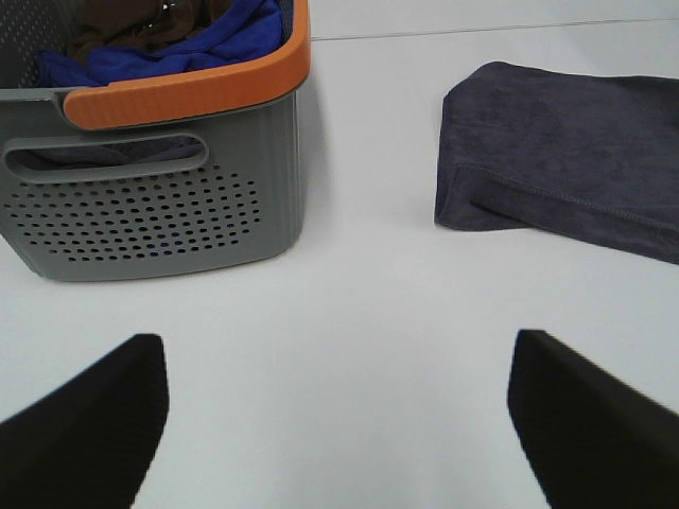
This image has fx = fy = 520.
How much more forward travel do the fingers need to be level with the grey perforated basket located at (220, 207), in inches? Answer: Approx. 10.3 in
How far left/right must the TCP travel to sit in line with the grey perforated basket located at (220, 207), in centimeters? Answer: Left 8.2 cm
